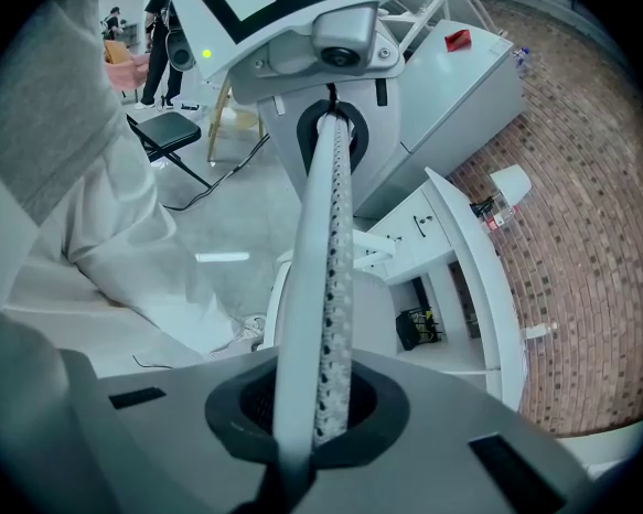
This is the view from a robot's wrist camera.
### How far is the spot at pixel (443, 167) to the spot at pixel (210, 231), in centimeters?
approximately 160.3 centimeters

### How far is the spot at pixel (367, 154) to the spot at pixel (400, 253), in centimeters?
approximately 82.6 centimeters

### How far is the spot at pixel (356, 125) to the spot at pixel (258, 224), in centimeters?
approximately 100.1 centimeters

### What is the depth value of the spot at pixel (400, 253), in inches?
approximately 32.6 inches

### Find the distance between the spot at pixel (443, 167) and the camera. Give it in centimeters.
approximately 96.8 centimeters

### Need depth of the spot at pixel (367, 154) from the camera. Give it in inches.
approximately 3.9 inches

